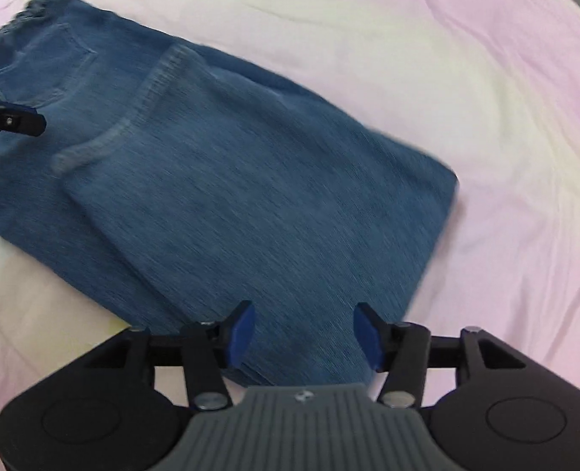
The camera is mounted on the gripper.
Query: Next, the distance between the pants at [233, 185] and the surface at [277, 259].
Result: 62 millimetres
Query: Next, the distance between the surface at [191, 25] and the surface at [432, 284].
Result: 360 millimetres
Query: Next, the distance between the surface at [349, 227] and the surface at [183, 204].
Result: 114 millimetres
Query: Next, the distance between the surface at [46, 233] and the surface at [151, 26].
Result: 270 millimetres
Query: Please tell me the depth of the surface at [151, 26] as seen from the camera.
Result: 293 millimetres
